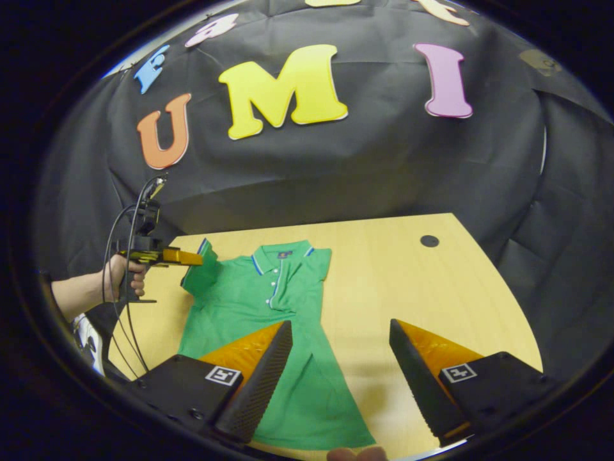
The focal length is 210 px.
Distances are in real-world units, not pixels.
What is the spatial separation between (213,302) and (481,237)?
0.946 meters

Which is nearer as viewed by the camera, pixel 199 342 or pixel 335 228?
pixel 199 342

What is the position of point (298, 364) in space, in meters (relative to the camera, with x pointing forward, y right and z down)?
(0.287, -0.026, 0.264)

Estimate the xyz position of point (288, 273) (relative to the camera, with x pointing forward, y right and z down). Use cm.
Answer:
(48.7, -4.8, 11.6)

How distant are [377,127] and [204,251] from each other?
0.574 meters

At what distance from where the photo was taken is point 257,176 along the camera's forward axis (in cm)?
58.9

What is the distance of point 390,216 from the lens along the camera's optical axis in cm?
63.6

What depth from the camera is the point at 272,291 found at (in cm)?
44.9

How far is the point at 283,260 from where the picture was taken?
0.524 meters

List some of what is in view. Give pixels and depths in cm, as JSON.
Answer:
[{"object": "green polo shirt", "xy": [259, 314], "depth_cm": 40.0}, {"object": "wooden table", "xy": [413, 282], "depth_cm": 39.5}, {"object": "sleeve", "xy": [202, 274], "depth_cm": 46.8}]

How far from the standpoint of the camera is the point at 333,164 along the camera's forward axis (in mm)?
538

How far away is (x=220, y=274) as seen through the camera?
0.536 metres

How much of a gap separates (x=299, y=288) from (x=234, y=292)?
165mm

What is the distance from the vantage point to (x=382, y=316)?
0.343 metres

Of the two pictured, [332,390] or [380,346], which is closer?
[332,390]

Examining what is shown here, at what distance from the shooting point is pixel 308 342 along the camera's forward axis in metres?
0.323

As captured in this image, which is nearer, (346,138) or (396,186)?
(346,138)

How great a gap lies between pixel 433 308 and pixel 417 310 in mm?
34
